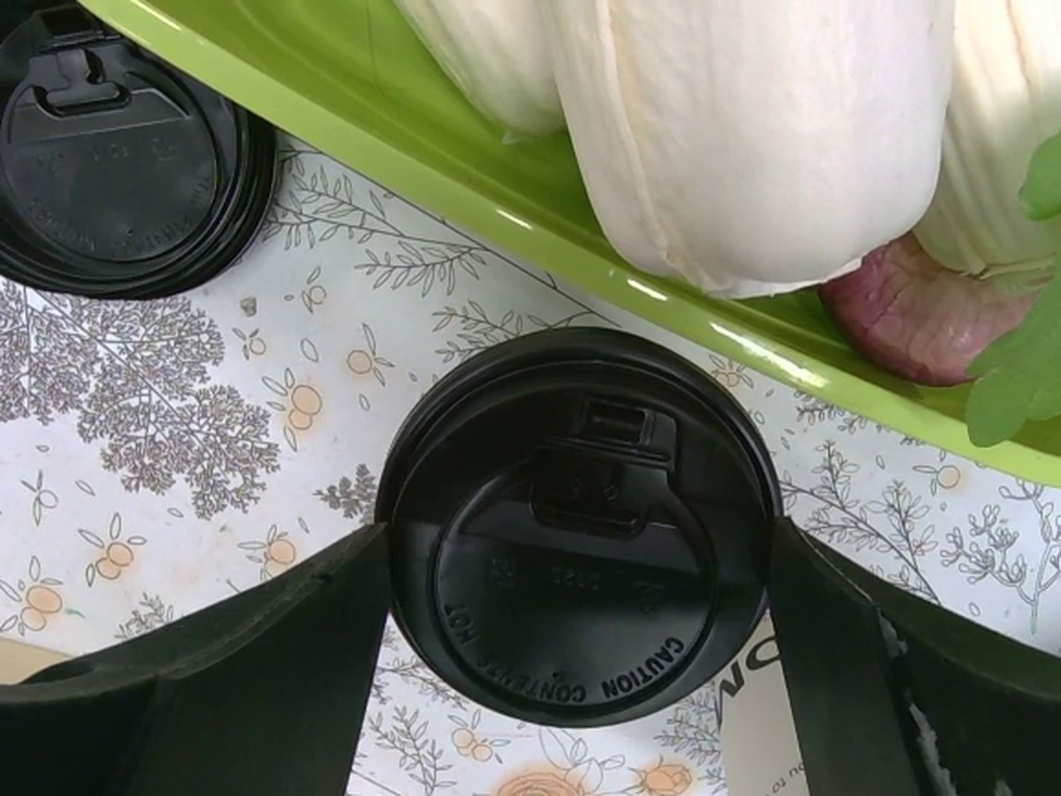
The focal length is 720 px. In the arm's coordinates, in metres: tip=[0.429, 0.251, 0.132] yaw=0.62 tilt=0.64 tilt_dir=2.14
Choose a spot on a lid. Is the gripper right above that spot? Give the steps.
Lid: at (579, 503)
Spot straight below the gripper: (580, 540)
Offset right in the image ~ 0.000 m
Offset up in the image ~ 0.011 m
Image right, in the arm's axes = (cos(yaw), sin(yaw)) = (cos(0.62), sin(0.62)) = (0.814, 0.581)
Image up, in the arm's axes = (-sin(yaw), cos(yaw)) = (-0.581, 0.814)
Move = offset right * image right + offset up * image up = 0.000 * (0.814, 0.581) + 0.011 * (-0.581, 0.814) = (-0.006, 0.009) m
Goal = tip + move = (0.429, 0.251) + (-0.006, 0.009) = (0.423, 0.260) m
Length of the move = sqrt((-0.006)**2 + 0.009**2) = 0.011 m
Lined up (within 0.02 m)? 0.011 < 0.02, so yes
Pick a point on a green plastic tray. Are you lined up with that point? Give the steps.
Green plastic tray: at (339, 72)
Spot straight below the gripper: (580, 540)
Offset right in the image ~ -0.072 m
Offset up in the image ~ 0.115 m
Image right, in the arm's axes = (cos(yaw), sin(yaw)) = (cos(0.62), sin(0.62)) = (0.814, 0.581)
Image up, in the arm's axes = (-sin(yaw), cos(yaw)) = (-0.581, 0.814)
Move = offset right * image right + offset up * image up = -0.072 * (0.814, 0.581) + 0.115 * (-0.581, 0.814) = (-0.125, 0.052) m
Goal = tip + move = (0.429, 0.251) + (-0.125, 0.052) = (0.304, 0.303) m
Length of the move = sqrt((-0.125)**2 + 0.052**2) = 0.135 m
Lined up (within 0.02 m)? 0.135 >= 0.02, so no
